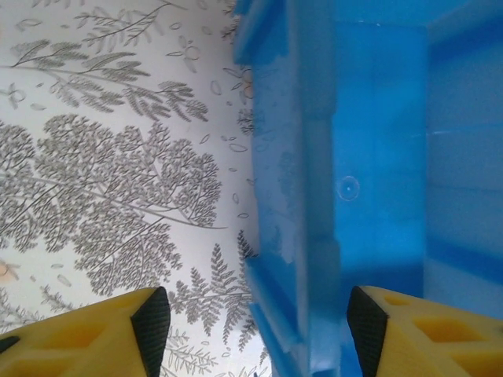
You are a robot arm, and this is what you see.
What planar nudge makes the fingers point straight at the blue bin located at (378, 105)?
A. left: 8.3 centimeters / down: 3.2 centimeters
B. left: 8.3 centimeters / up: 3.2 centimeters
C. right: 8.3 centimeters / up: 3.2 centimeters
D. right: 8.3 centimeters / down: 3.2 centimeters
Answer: C
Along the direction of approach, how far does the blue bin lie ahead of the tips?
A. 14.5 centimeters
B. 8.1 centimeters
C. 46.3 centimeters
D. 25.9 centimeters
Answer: A
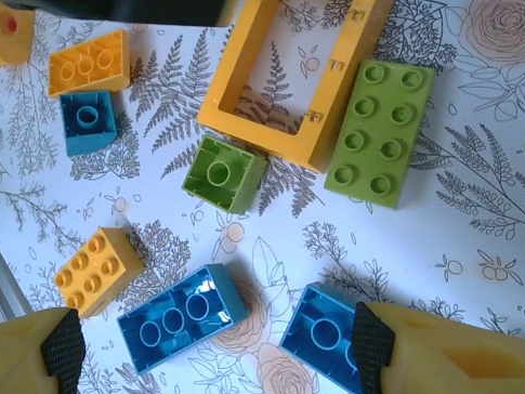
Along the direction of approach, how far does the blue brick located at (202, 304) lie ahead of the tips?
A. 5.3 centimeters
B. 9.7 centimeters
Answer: B
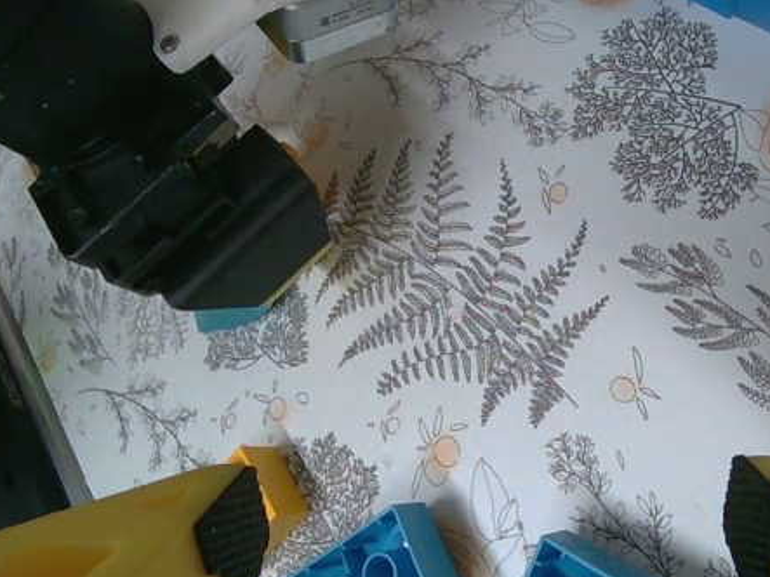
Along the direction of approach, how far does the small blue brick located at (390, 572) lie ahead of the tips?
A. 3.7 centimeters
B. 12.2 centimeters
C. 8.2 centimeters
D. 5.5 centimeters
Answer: C
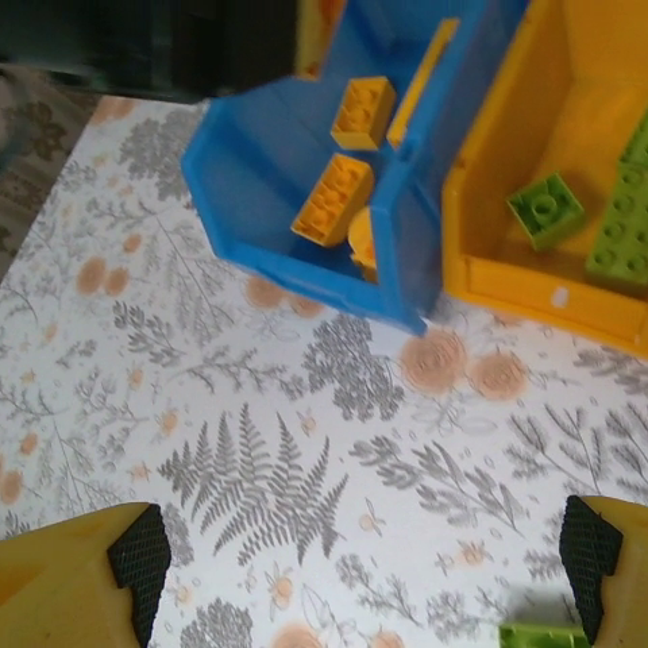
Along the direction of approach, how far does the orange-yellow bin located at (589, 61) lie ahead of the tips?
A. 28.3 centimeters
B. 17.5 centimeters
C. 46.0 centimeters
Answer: A
